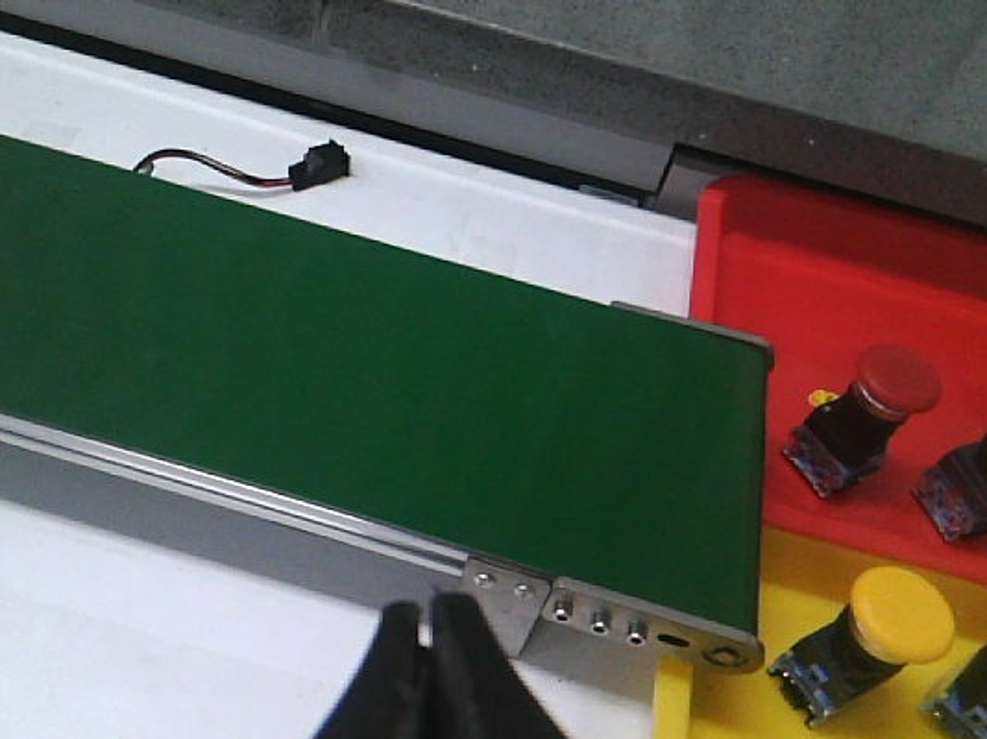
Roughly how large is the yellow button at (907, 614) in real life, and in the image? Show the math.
Actual size: about 3.6 cm
Opposite edges: (852, 614), (952, 614)
Size in the image = 952 - 852 = 100 px
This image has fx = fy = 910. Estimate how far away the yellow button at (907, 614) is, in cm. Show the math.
Depth = focal length * actual size / size in the image = 910 * 3.6 / 100 = 32.8 cm
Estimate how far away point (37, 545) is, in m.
0.398
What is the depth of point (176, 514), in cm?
41.6
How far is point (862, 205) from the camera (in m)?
0.543
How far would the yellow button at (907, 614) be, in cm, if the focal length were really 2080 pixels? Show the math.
Depth = focal length * actual size / size in the image = 2080 * 3.6 / 100 = 74.9 cm
